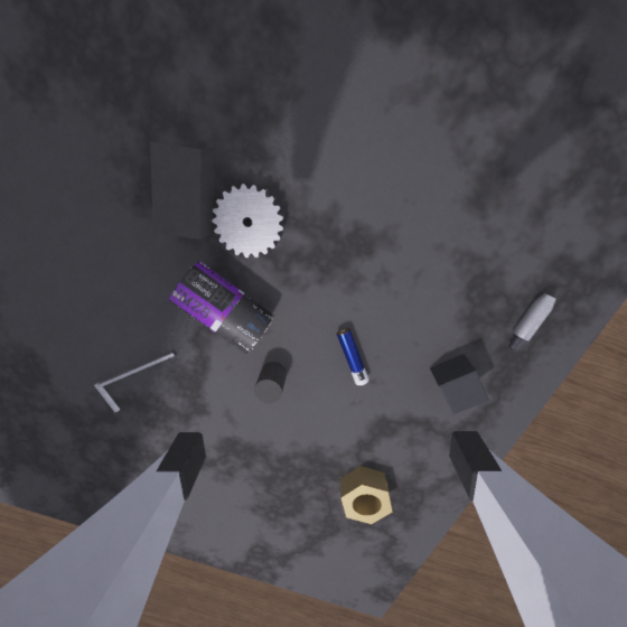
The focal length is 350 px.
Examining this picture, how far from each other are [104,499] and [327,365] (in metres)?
0.26

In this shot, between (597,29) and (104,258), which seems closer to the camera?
(597,29)

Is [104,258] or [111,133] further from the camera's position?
[104,258]

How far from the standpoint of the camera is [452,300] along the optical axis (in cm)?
24.3

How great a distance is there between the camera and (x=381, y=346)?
0.849 ft

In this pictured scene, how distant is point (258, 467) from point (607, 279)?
0.983 ft

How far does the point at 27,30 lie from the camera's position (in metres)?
0.20

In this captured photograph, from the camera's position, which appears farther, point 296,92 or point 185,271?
point 185,271

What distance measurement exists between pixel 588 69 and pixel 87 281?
0.34m

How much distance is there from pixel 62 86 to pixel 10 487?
0.35m

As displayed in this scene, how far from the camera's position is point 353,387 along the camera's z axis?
27.3cm

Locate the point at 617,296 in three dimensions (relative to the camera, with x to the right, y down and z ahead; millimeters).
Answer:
(204, -12, 236)

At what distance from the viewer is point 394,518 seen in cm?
32.1

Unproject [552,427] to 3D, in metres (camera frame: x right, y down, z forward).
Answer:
(0.748, 0.356, 1.099)

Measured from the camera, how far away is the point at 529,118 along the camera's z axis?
0.20 meters

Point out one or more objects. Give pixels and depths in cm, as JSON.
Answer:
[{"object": "plug", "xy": [532, 319], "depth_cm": 23.4}, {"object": "hex key", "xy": [125, 374], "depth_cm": 27.5}, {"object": "cap", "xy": [270, 382], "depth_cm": 24.5}, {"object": "battery", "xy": [353, 356], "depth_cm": 25.2}, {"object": "gear", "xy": [239, 224], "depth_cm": 22.0}, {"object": "block", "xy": [459, 384], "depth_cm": 23.7}]

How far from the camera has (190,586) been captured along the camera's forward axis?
148.7 cm

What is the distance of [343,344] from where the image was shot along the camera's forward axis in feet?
0.82
